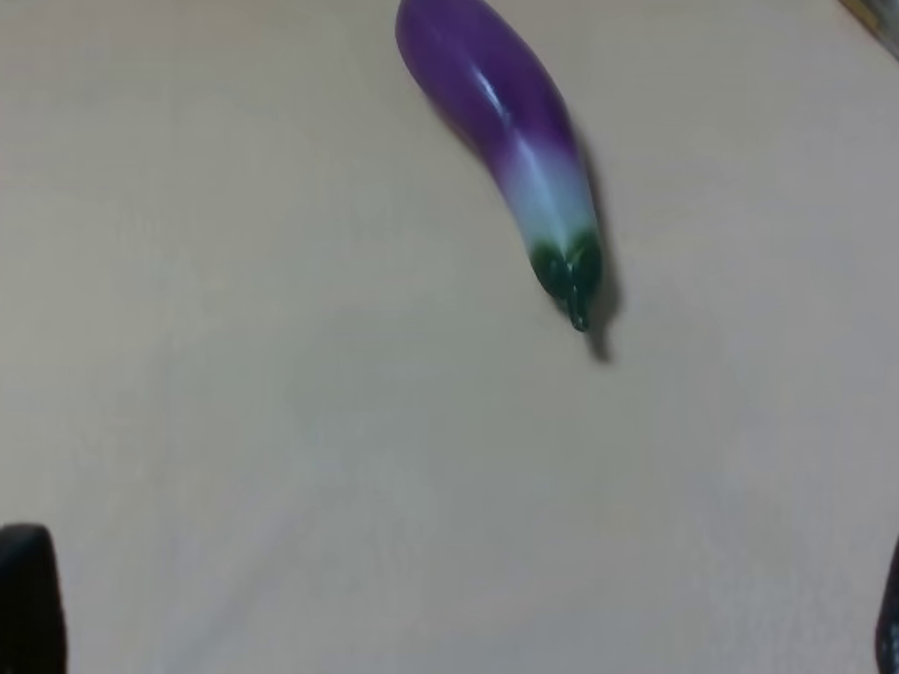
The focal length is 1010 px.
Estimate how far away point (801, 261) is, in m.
0.394
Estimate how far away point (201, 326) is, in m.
0.411
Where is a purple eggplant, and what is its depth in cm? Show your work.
Location: (466, 57)
Opposite edges: (488, 163), (567, 114)
Apparent span = √((567 − 488)² + (163 − 114)²) = 93 px
Physical span ≈ 3.7 cm
Distance = focal length × physical span / apparent span = 1010 × 3.7 / 93 = 40.2 cm
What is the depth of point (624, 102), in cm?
46.5
